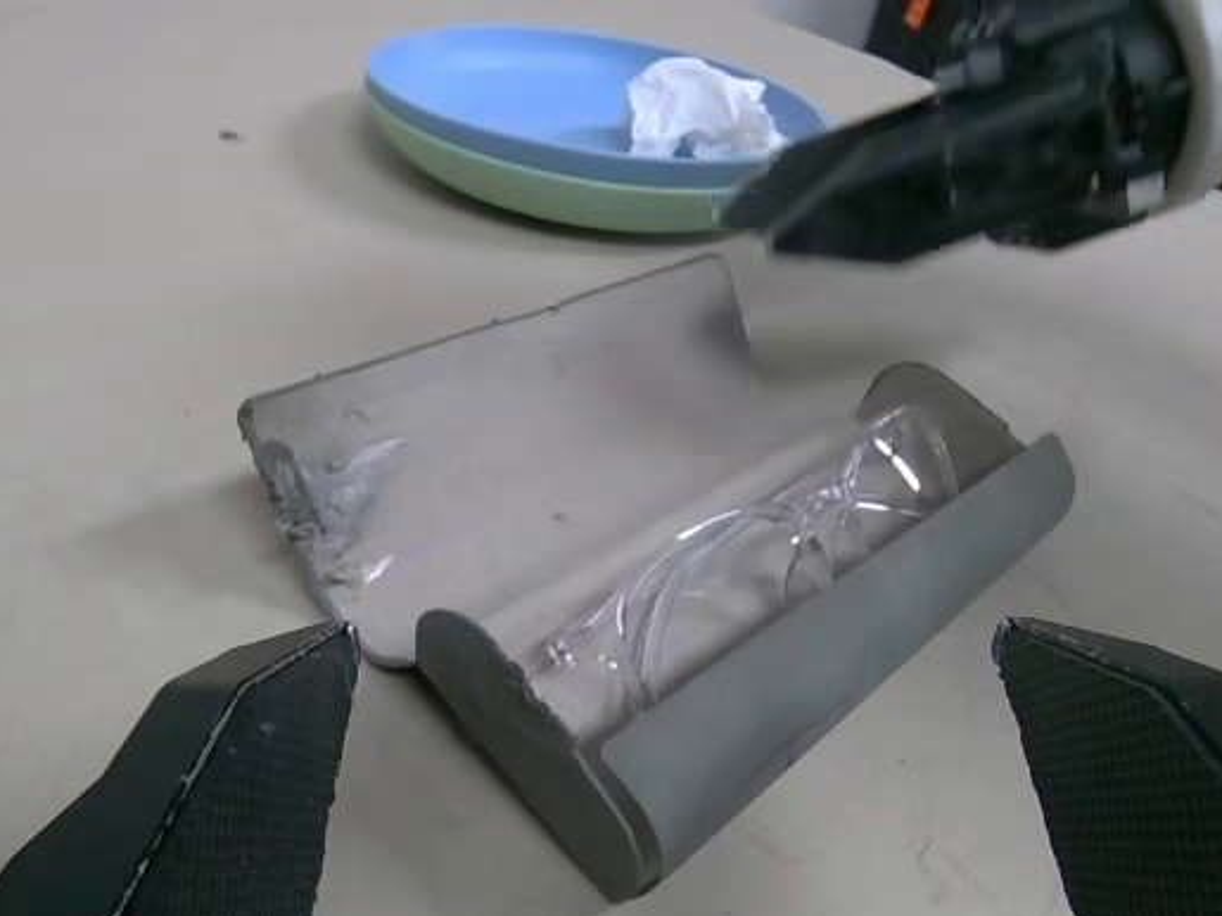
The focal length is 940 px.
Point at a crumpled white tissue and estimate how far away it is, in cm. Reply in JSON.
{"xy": [698, 107], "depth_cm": 36.6}
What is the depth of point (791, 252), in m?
0.24
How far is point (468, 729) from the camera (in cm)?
16.9
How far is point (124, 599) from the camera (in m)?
0.18
